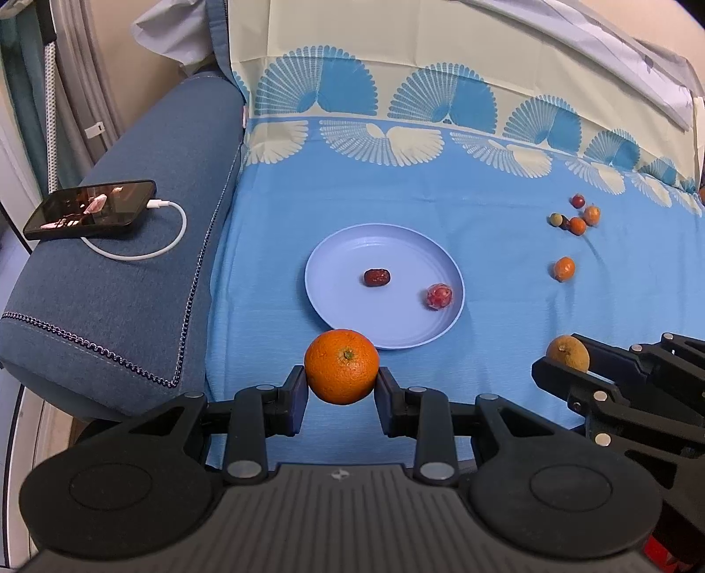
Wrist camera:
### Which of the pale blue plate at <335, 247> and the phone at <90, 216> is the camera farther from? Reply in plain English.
Comparing the pale blue plate at <335, 247> with the phone at <90, 216>, the object at greater depth is the pale blue plate.

